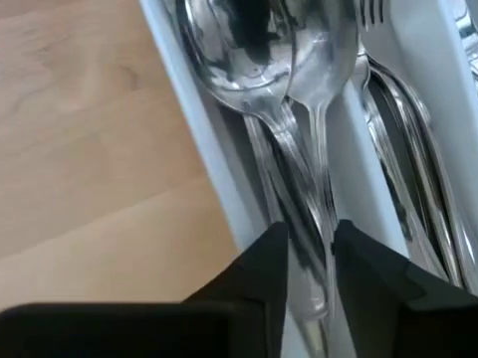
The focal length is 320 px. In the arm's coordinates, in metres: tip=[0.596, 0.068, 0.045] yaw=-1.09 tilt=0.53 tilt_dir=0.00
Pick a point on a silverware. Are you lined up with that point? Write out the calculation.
Silverware: pixel (320, 131)
Going straight down, the gripper lands at: (283, 234)
Error right in the image ≈ 0.012 m
Error up in the image ≈ 0.042 m
Image right, in the arm's axes = (cos(yaw), sin(yaw)) = (cos(-1.09), sin(-1.09)) = (0.462, -0.887)
Image up, in the arm's axes = (-sin(yaw), cos(yaw)) = (0.887, 0.462)
Move = error right * image right + error up * image up = 0.012 * (0.462, -0.887) + 0.042 * (0.887, 0.462) = (0.043, 0.009) m
Target = tip + move = (0.596, 0.068) + (0.043, 0.009) = (0.639, 0.077) m
Length of the move = sqrt(0.043^2 + 0.009^2) = 0.044 m
Lined up (within 0.02 m)? 0.044 >= 0.02, so no
